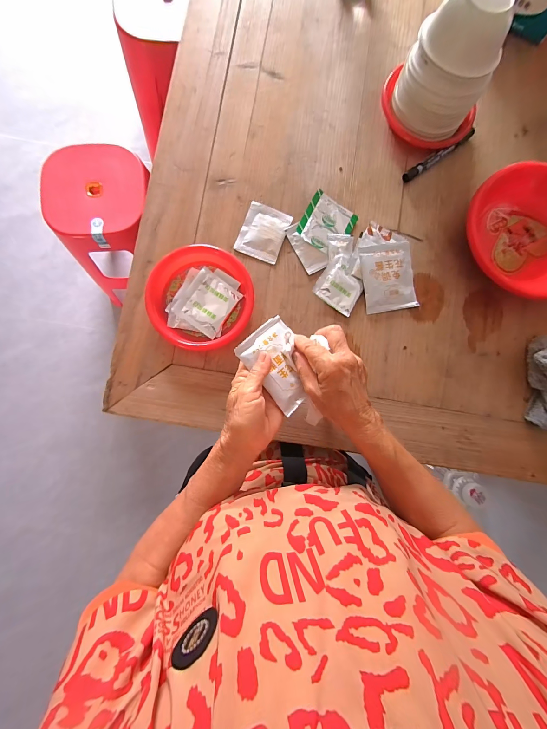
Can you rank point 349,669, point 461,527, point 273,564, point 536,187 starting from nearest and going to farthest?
point 349,669, point 273,564, point 461,527, point 536,187

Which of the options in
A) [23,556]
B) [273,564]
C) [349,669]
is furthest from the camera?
[23,556]

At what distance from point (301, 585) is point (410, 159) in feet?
1.861

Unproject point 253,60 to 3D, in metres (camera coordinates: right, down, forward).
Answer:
(-0.031, -0.477, 0.452)

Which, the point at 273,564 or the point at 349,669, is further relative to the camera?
the point at 273,564

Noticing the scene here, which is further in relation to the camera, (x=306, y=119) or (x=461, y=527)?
(x=306, y=119)

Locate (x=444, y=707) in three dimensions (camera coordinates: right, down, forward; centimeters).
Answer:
(8.7, 17.4, 14.6)

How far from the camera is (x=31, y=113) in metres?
1.349

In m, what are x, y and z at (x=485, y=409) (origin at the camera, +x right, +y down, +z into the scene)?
(0.304, 0.064, 0.413)

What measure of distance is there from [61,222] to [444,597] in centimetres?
109.3

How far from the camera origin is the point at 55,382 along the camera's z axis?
116.2 cm

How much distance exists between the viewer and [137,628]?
239 millimetres

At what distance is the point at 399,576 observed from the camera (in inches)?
8.41

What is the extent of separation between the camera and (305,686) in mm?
158

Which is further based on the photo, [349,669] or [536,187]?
[536,187]

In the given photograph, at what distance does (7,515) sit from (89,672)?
4.506 feet

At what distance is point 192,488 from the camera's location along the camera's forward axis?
1.030 ft

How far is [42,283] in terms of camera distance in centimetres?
117.3

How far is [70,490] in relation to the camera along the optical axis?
46.19 inches

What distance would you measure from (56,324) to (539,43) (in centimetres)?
154.6

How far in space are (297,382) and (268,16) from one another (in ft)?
1.927

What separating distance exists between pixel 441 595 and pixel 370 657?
3.59 inches

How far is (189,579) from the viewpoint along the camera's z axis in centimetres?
25.4
